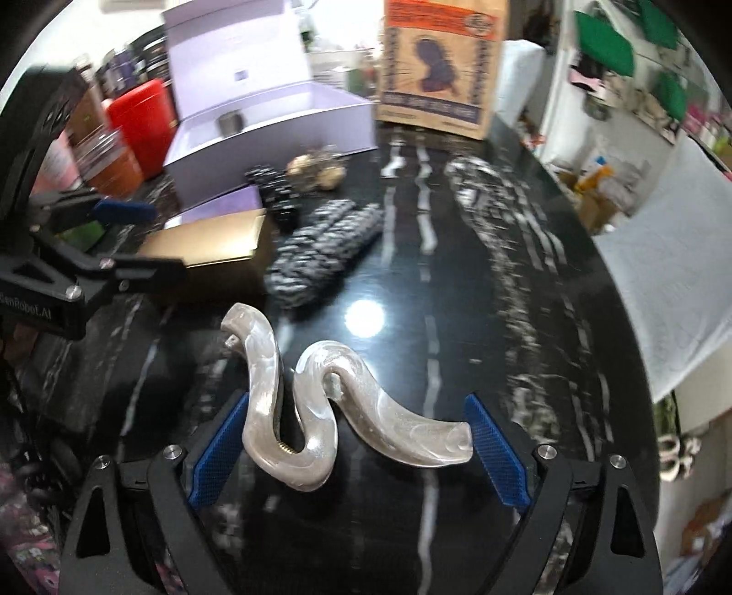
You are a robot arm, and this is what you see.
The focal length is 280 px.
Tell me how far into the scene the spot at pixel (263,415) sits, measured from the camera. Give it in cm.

9.6 cm.

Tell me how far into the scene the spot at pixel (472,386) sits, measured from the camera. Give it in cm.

13.8 cm.

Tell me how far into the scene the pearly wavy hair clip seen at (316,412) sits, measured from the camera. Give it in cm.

9.9 cm.

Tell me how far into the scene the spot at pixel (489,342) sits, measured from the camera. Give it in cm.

15.2 cm.

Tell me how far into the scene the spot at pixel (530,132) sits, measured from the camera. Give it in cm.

143.6 cm.

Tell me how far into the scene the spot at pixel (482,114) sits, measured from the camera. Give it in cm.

27.8 cm.

